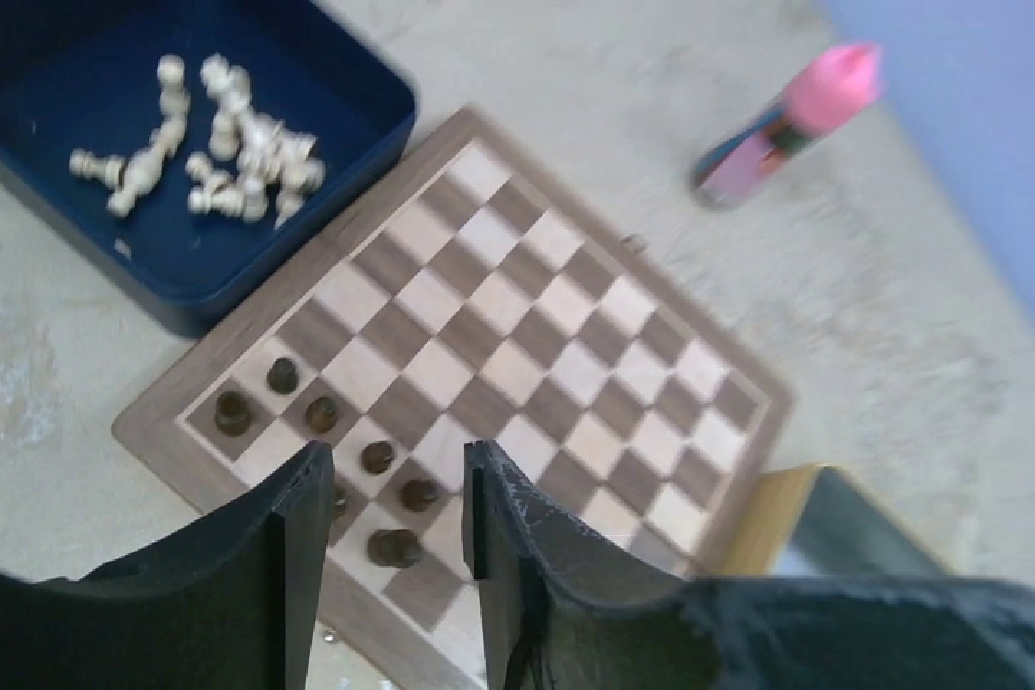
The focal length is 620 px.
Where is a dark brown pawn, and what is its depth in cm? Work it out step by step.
Pixel: (393, 546)
Opposite edges: (368, 549), (423, 549)
Size in pixels = 423 - 368 = 55 px
Actual size ≈ 2.7 cm
Depth = focal length × actual size / size in pixels = 620 × 2.7 / 55 = 30.4 cm
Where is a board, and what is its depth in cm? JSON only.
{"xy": [466, 312], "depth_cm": 34.8}
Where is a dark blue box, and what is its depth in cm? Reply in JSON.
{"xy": [29, 72], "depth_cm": 33.6}
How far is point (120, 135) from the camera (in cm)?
34.5
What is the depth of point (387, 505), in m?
0.302
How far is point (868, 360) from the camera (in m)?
0.465
